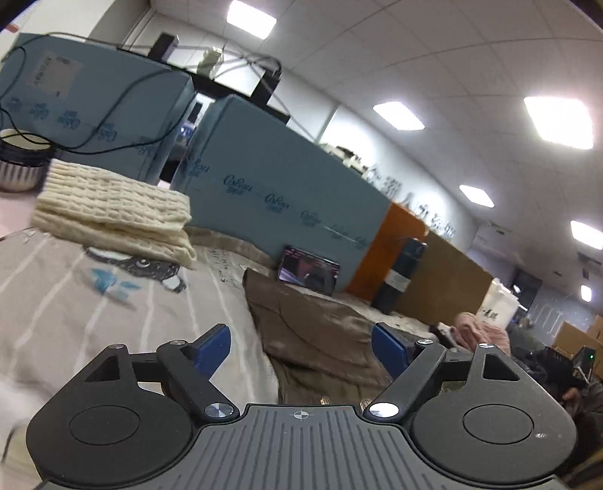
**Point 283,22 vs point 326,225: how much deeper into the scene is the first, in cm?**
164.3 cm

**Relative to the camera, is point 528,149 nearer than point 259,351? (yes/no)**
no

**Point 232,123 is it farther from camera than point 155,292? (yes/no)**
yes

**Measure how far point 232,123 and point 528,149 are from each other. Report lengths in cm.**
315.4 cm

